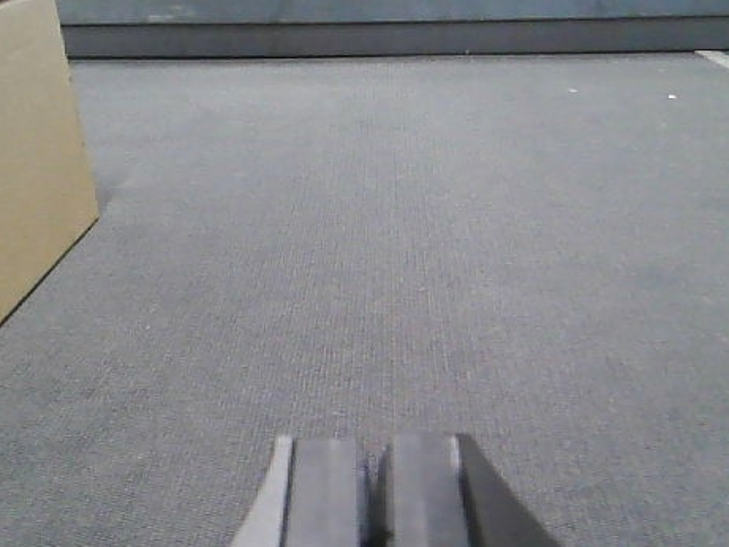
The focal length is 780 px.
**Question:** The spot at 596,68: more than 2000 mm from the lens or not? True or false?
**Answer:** False

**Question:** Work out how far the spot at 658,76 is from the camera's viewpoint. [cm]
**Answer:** 85.9 cm

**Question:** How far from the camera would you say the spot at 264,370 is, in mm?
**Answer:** 387 mm

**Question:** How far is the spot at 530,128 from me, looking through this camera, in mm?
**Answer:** 724 mm

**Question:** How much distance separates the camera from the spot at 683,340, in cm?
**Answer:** 39.6 cm

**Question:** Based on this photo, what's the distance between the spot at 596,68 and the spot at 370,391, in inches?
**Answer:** 26.2 in

